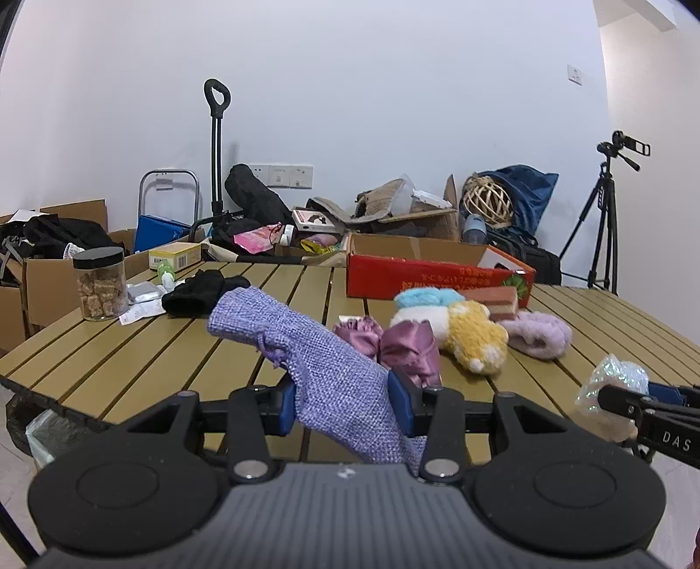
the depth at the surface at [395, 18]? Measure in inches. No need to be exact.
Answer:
~39 in
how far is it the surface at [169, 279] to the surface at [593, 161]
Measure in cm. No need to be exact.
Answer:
~174 cm
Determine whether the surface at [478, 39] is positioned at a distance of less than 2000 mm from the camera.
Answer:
yes
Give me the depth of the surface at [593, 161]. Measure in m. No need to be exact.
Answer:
~1.15 m
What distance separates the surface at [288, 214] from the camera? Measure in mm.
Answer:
~950 mm
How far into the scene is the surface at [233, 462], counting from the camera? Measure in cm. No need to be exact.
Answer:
~6 cm
